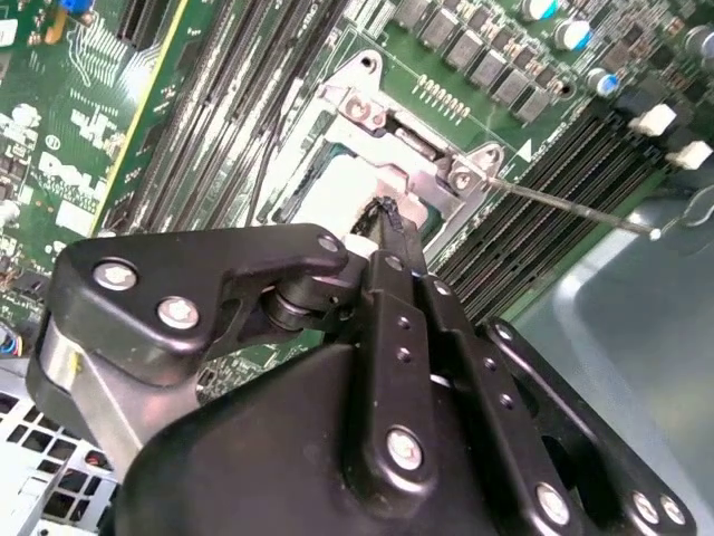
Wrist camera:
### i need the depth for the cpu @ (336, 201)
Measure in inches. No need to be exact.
about 7 inches

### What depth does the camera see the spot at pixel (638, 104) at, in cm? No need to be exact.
about 14 centimeters

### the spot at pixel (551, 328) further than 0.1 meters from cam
yes

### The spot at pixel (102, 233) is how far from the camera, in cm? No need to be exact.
about 16 centimeters

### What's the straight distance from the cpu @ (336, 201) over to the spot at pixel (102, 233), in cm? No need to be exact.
about 9 centimeters

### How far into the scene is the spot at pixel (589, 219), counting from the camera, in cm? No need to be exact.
about 17 centimeters

